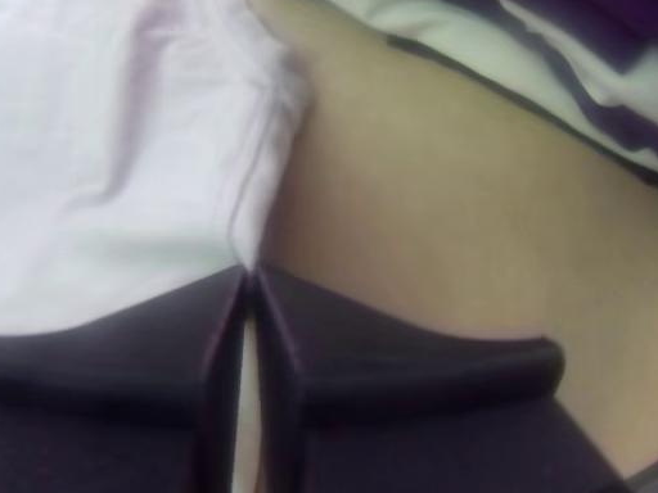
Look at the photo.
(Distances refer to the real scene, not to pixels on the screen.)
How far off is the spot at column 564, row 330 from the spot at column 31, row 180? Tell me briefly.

315 mm

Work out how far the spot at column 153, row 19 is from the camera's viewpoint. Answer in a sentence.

It's about 246 mm away.

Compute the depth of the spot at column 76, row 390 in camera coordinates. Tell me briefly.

37 mm, roughly.

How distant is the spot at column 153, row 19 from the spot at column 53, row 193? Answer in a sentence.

I get 133 mm.

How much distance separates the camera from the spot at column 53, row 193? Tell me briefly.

Looks like 227 mm.

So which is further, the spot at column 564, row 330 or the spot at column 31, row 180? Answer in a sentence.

I'd go with the spot at column 31, row 180.

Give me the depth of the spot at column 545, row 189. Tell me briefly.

Estimated at 206 mm.

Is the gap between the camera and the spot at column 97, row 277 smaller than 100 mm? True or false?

False.

